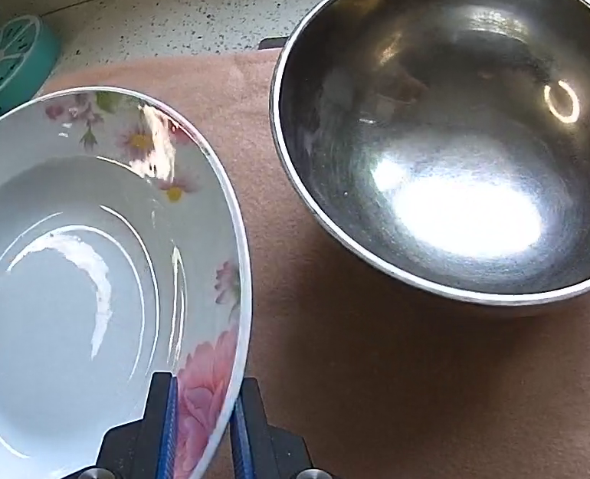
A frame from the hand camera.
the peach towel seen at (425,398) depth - 7.0 inches.
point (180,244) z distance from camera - 5.6 inches.
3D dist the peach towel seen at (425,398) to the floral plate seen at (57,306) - 5.8 inches.
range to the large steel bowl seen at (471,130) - 7.1 inches.
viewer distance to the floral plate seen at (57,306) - 6.3 inches.
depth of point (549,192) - 6.4 inches.
